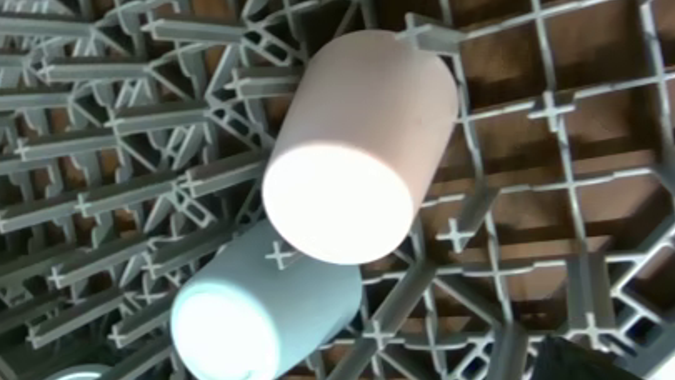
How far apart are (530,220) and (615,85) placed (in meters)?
0.072

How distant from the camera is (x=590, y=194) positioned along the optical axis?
27.1cm

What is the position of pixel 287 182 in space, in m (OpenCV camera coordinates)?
(-0.019, -0.003, 0.202)

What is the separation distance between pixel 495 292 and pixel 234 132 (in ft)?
0.554

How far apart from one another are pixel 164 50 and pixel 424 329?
9.12 inches

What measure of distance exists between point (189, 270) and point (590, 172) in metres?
0.241

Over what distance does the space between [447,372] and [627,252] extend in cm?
10.7

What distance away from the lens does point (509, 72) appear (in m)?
0.273

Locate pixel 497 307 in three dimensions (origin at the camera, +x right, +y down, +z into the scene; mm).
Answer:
(80, 60, 293)

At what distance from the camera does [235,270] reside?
9.33 inches

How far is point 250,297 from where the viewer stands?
8.96 inches

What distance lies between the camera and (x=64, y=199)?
1.147ft

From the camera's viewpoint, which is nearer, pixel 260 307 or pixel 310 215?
pixel 310 215

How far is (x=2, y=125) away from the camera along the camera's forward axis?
1.282 feet

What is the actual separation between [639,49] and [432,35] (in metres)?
0.098

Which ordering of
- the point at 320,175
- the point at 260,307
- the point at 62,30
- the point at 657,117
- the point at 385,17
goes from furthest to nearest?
the point at 62,30
the point at 385,17
the point at 657,117
the point at 260,307
the point at 320,175

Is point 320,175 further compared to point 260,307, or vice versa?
point 260,307

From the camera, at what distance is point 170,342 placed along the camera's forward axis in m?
0.365

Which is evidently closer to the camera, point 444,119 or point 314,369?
point 444,119

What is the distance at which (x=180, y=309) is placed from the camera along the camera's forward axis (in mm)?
239

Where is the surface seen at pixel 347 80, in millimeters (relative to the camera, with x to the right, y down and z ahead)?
(3, -43, 216)

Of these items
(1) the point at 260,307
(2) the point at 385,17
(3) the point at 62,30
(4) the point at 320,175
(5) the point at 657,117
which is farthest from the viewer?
(3) the point at 62,30

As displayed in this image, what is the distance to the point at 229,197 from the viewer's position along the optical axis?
0.331 m
